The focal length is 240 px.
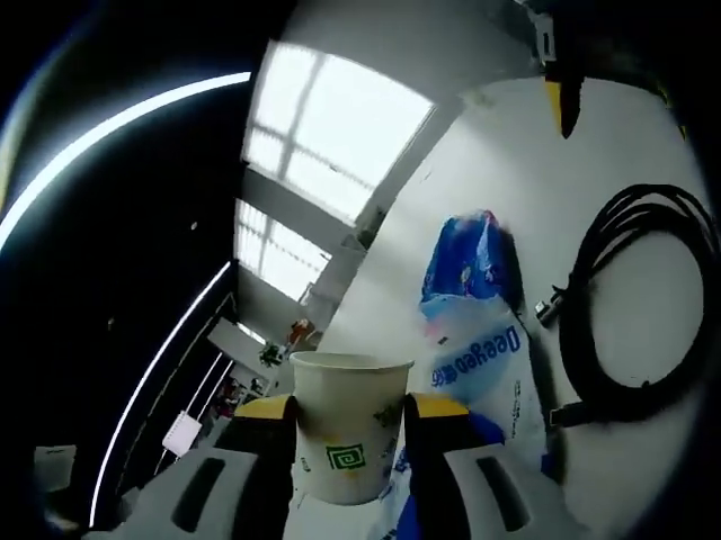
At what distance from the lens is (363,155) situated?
2.05m

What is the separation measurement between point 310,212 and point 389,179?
1.14 metres

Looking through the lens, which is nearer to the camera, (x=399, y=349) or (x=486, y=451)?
(x=486, y=451)

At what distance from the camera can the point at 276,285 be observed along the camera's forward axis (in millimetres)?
4555

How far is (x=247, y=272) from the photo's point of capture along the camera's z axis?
4540 millimetres

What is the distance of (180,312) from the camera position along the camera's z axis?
3445 millimetres

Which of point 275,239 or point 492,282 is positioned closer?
point 492,282

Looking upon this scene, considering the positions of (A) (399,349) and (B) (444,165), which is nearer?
(A) (399,349)

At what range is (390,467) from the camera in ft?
0.32

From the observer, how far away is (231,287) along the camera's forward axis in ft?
16.79

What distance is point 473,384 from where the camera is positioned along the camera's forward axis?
5.73 inches

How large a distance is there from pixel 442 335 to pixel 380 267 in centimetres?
55.5

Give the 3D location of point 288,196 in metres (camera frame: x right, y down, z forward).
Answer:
(-0.830, -1.129, 2.768)

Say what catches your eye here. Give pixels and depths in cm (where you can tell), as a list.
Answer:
- clear pouch [487,366]
- white paper cup [349,425]: 8.8 cm

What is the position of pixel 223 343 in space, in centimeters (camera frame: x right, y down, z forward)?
(-313.3, 136.3, 497.2)

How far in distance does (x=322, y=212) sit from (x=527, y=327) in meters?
2.84

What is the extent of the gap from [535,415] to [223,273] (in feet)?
16.26

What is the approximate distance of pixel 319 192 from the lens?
2.61m
